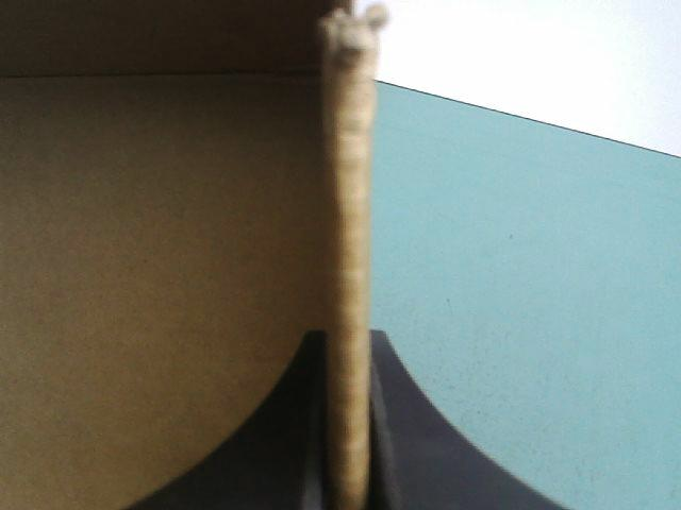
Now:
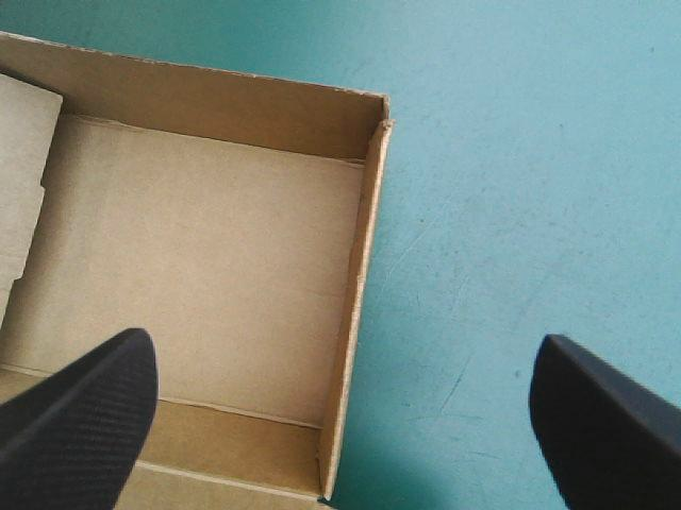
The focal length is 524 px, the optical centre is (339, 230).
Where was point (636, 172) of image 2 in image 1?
[522, 341]
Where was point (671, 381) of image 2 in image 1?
out of view
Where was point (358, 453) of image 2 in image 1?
out of view
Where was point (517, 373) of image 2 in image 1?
out of view
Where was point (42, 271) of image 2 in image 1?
out of view
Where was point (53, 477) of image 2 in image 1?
on the gripper
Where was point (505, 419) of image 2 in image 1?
out of view
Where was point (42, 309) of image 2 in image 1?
out of view
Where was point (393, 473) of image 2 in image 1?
out of view
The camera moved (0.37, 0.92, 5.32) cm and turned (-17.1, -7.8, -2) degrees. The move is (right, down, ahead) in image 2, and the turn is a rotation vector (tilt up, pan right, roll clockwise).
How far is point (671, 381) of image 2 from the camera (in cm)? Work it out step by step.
Match in image 1: out of view, so can't triangulate
Depth by eye ≈ 33.6 cm
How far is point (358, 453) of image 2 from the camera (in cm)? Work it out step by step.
Match in image 1: out of view, so can't triangulate
Depth by eye ≈ 33.2 cm
